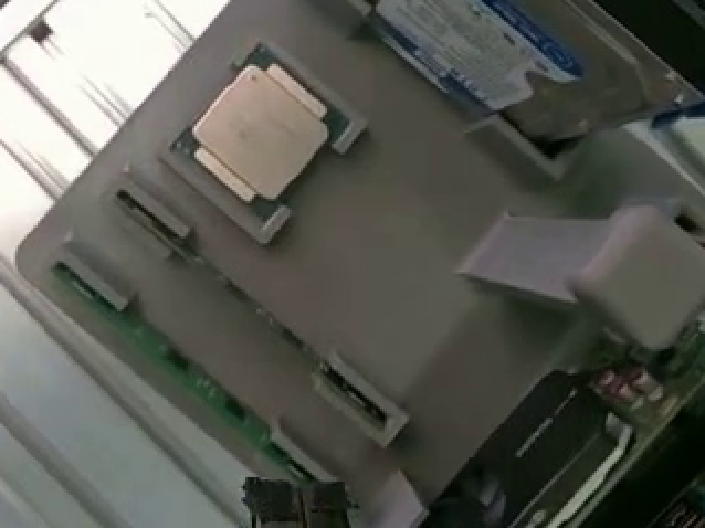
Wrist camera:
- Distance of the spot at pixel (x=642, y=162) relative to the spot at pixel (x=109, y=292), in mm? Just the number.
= 224
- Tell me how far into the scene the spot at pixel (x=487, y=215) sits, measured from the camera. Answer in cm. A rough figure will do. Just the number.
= 37
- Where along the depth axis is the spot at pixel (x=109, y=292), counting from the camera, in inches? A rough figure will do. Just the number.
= 13
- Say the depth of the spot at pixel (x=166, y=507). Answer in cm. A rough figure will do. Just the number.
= 36
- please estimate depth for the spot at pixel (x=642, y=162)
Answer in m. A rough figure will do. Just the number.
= 0.37
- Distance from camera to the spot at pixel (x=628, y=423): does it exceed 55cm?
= No.
